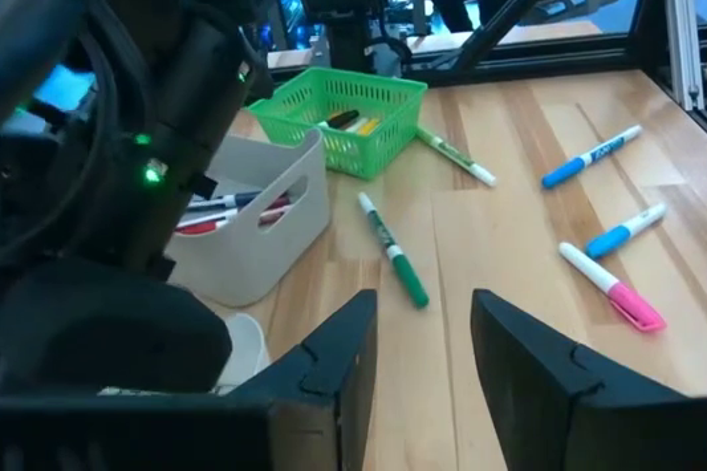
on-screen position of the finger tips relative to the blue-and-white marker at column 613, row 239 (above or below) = below
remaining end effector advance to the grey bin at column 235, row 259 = 0.163 meters
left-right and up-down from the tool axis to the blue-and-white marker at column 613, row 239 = right 0.155 meters, down 0.053 meters
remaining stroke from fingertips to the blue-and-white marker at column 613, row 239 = 0.199 meters
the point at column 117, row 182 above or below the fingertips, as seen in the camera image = above
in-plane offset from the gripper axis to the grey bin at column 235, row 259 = left 0.111 meters, down 0.055 meters
